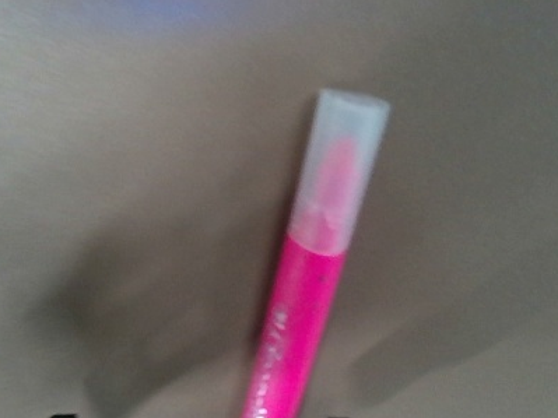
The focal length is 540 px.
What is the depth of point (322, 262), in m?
0.14
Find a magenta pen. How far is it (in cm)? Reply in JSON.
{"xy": [348, 120], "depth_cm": 12.3}
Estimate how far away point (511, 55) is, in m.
0.12
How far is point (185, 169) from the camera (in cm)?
13.1
